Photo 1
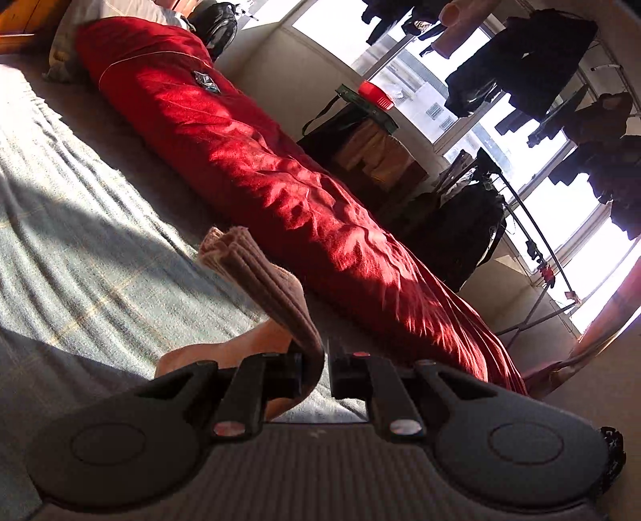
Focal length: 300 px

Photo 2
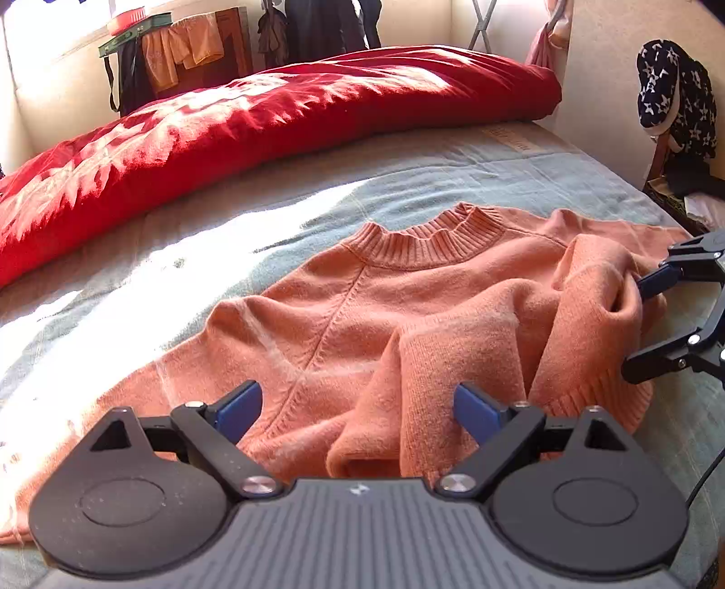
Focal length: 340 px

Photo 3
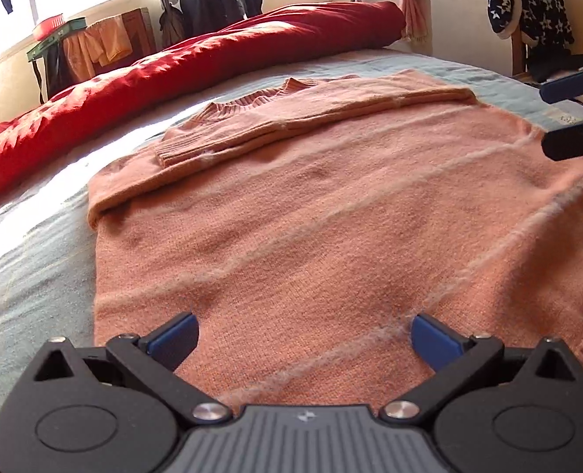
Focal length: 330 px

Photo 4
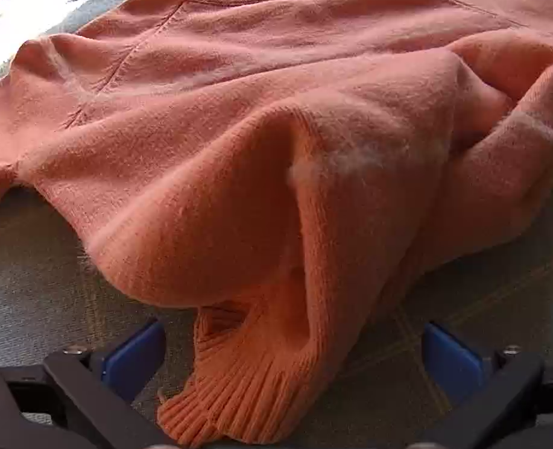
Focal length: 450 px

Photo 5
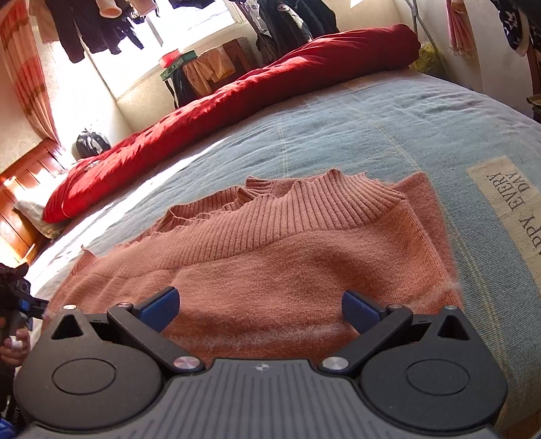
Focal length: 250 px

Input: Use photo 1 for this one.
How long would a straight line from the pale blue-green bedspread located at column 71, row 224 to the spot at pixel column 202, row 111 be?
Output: 0.39 metres.
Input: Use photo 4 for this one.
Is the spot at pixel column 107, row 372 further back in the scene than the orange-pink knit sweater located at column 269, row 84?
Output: No.
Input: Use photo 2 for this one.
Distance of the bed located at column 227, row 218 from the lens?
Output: 0.43 metres.
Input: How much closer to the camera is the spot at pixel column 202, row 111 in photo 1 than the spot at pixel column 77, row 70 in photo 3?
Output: 0.75 metres.
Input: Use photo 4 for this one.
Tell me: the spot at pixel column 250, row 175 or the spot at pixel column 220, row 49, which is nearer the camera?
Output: The spot at pixel column 250, row 175.
